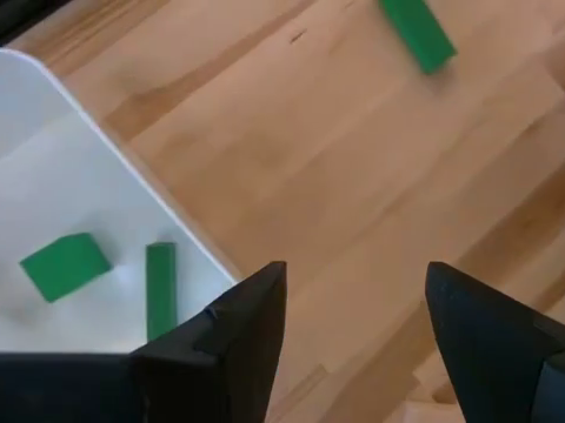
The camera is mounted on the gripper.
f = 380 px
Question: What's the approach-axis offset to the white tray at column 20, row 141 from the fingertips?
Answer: 14.7 cm

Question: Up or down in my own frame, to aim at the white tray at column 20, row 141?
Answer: up

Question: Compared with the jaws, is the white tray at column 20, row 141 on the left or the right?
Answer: left

